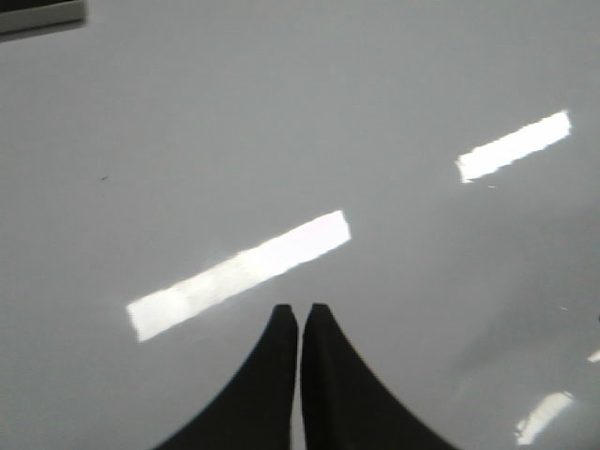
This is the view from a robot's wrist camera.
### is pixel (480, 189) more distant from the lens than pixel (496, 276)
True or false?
True

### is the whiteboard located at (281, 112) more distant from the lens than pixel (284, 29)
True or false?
False

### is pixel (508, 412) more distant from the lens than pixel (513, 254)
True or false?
False

